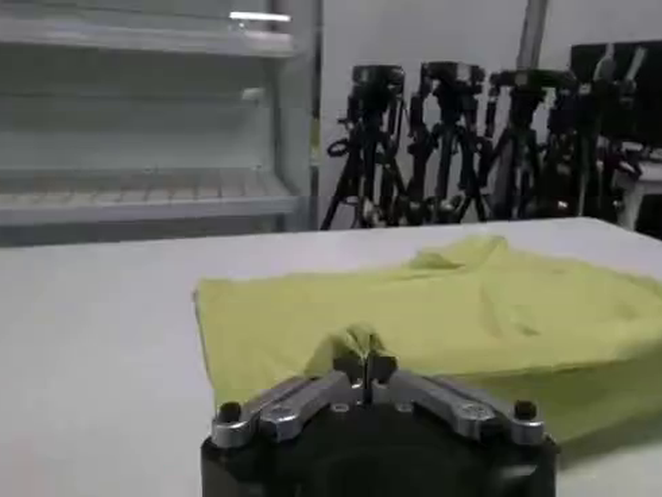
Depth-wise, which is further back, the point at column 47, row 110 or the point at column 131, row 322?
point at column 47, row 110

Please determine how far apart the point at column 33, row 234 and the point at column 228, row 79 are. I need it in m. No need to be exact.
0.7

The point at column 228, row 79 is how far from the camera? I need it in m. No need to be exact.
1.3

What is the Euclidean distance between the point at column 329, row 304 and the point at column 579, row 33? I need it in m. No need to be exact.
2.0

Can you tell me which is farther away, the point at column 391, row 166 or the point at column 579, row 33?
point at column 579, row 33

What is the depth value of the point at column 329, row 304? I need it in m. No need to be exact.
0.5

